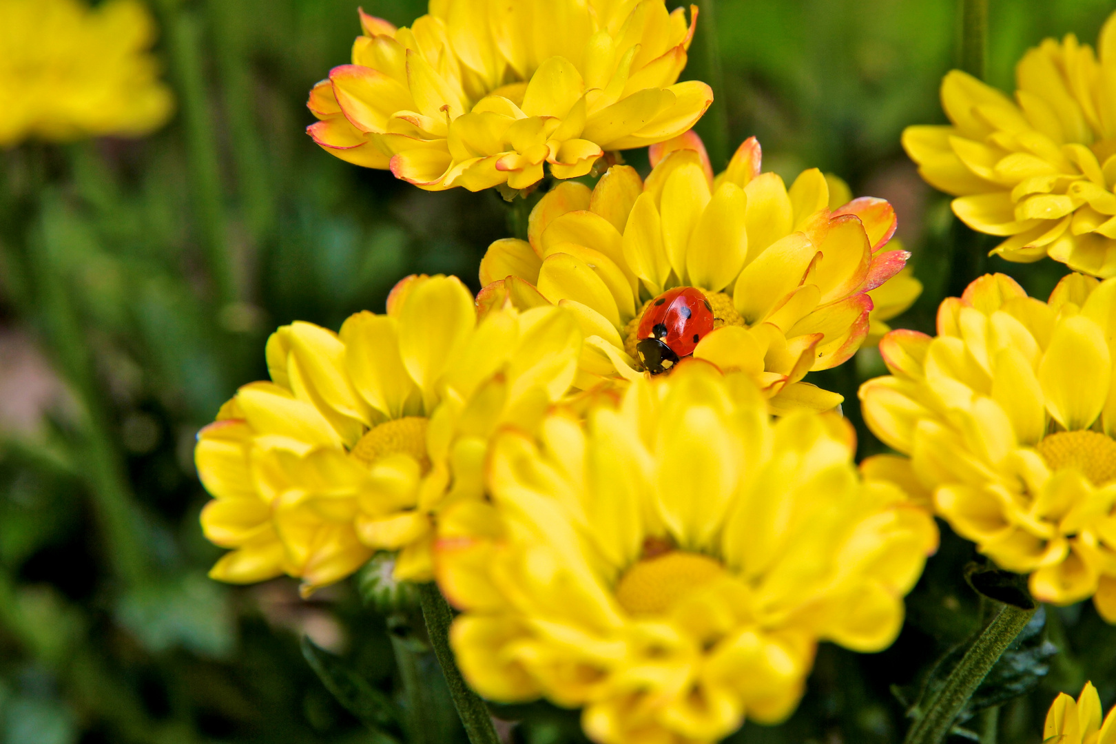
The true length of the yellow chrysanthemum flower at x=716, y=252, not its pixel size, is 0.039m.
The real width of the yellow flower petal at x=434, y=329 is roughly 0.006m.
In real life, the yellow flower center at x=719, y=313 is about 0.011m long.
